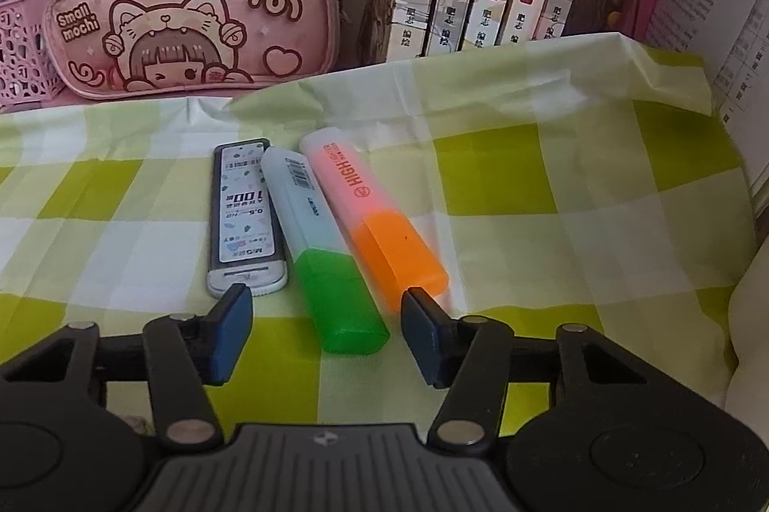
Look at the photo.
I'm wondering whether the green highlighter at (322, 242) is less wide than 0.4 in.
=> nope
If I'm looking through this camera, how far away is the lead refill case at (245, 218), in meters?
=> around 0.207 m
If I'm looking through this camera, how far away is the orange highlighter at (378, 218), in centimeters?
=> around 19.0 cm
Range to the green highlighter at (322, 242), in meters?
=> around 0.176 m
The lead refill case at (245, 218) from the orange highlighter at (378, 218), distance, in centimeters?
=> around 6.1 cm
